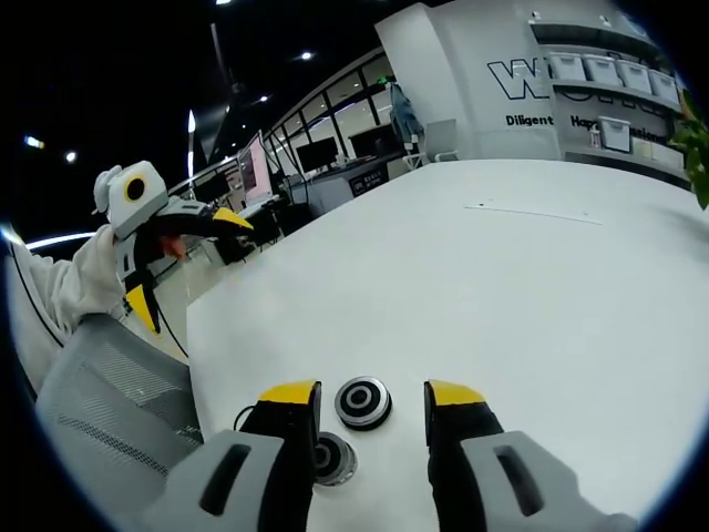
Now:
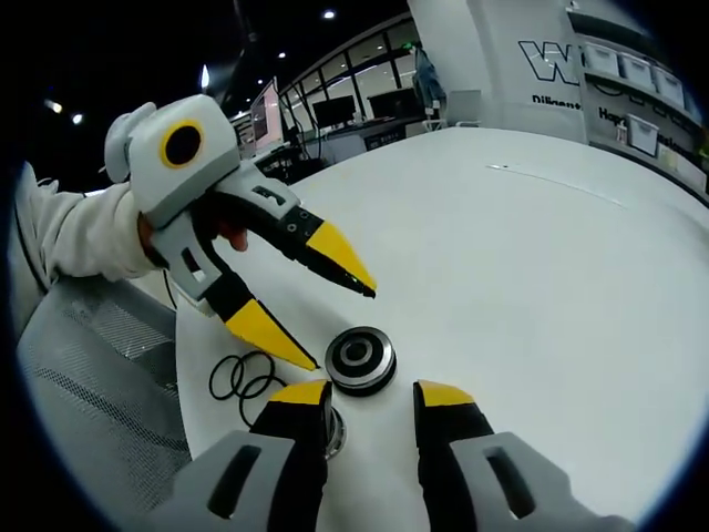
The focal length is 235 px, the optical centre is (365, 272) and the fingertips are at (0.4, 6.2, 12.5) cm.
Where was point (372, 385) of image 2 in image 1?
[374, 421]
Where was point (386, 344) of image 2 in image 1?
[382, 389]
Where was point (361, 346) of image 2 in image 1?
[362, 392]
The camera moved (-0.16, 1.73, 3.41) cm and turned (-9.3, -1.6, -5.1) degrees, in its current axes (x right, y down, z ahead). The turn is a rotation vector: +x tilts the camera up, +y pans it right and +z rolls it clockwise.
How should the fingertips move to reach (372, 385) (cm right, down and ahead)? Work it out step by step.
Match in image 1: (374, 421)
Lens distortion: too large to triangulate
Depth ≈ 11.8 cm
Right of the camera ≈ 0.4 cm
Down from the camera ≈ 6.2 cm
Offset = (right, down, depth) − fingertips = (0.4, 6.2, 11.8) − (0.4, 6.2, 12.5) = (0.0, 0.0, -0.7) cm
Would closing now pinch that exact spot? yes
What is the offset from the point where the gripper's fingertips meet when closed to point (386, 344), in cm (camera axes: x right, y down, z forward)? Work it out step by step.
Match in image 1: (382, 389)
Lens distortion: small
Corrected for the turn = (382, 389) rotated by (9.3, 1.6, 5.1) degrees = (379, 346)
Parallax in x = 379 − 386 = -7 px, too small to triangulate
Depth ≈ 13.1 cm
Right of the camera = (x − centre x) × depth / focal length = (386 − 365) × 13.1 / 235 = 1.2 cm
Down from the camera = (y − centre y) × depth / focal length = (344 − 272) × 13.1 / 235 = 4.0 cm
Offset = (right, down, depth) − fingertips = (1.2, 4.0, 13.1) − (0.4, 6.2, 12.5) = (0.8, -2.2, 0.6) cm
Would closing now pinch that exact spot? no
